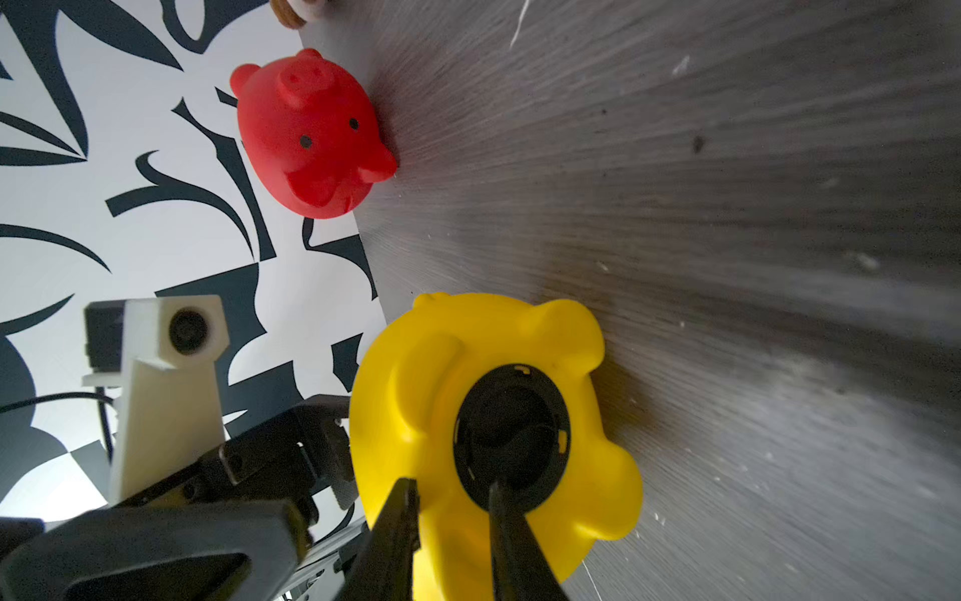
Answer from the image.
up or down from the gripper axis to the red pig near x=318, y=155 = up
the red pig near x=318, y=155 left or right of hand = left
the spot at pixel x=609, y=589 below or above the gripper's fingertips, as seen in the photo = below
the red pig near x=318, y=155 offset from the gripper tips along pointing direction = 19cm
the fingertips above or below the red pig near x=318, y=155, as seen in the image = below
